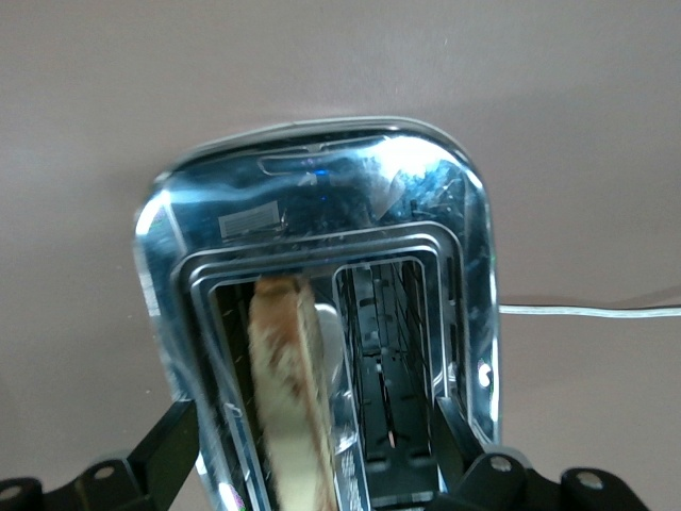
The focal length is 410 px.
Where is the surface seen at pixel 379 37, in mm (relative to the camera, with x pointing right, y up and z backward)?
(27, 165, -309)

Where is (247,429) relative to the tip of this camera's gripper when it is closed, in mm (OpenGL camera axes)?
(-35, -23, -33)

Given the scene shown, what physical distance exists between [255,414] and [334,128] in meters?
0.14

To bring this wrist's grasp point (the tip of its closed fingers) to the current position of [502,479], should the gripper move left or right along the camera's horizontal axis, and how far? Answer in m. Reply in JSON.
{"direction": "right", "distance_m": 0.049}

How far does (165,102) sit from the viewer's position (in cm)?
32.0

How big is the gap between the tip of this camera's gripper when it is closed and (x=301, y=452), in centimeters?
3.3

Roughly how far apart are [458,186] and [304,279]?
0.236 feet

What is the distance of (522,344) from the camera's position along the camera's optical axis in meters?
0.39

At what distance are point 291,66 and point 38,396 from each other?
39.3cm

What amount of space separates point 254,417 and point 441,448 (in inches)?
3.78

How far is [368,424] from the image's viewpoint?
25.8 centimetres

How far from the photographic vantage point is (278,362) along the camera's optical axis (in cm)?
16.9

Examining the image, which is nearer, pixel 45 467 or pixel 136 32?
pixel 136 32

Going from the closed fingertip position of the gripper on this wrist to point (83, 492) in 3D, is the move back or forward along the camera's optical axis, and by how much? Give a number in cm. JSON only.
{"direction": "back", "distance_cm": 6.7}

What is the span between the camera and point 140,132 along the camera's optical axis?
32.6 cm

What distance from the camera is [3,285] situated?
36.4cm

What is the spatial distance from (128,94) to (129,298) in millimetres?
174

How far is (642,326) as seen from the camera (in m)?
0.39

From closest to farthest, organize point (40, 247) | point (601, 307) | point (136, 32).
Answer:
point (136, 32), point (40, 247), point (601, 307)

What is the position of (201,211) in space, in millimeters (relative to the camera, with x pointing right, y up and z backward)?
(-56, 18, -163)

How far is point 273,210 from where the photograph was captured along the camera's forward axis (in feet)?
0.53

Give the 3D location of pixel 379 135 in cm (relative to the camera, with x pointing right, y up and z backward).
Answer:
(1.4, 4.7, -15.9)

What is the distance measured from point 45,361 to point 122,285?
0.12m

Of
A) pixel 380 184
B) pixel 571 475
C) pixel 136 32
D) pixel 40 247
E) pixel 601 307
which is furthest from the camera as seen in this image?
pixel 601 307

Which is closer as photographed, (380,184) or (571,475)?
(571,475)

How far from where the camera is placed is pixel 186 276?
0.17 metres
